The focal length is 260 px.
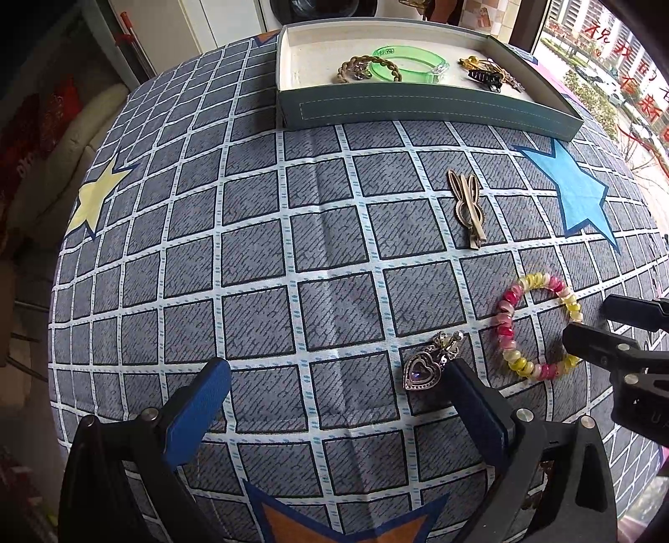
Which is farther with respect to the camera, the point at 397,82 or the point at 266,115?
the point at 266,115

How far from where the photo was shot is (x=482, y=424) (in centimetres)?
6.9

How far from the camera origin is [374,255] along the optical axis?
0.424ft

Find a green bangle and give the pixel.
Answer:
[407, 62]

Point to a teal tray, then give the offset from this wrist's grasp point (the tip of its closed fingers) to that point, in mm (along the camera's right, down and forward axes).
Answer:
[418,111], offset (59, -162, 20)

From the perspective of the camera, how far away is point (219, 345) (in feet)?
0.397

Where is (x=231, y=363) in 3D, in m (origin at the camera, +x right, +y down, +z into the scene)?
(-0.053, 0.039, 0.118)

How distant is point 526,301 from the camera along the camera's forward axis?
11.7 cm

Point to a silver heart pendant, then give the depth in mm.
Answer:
[425, 368], 110 mm

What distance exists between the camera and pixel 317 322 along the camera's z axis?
0.121 metres

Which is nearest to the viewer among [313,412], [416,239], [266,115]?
[313,412]

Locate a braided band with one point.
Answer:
(361, 69)

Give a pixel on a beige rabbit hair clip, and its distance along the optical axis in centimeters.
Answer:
(468, 206), 13.2 centimeters

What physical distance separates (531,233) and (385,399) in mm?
134

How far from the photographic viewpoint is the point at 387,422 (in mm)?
106

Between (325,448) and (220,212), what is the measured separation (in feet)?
0.476

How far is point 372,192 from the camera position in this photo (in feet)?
0.461

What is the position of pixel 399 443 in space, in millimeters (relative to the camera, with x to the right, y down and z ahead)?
(29, 74, 101)

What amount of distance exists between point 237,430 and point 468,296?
0.135m

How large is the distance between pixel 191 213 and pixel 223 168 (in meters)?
0.039

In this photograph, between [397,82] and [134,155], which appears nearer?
[397,82]

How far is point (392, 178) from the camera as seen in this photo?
5.62 inches
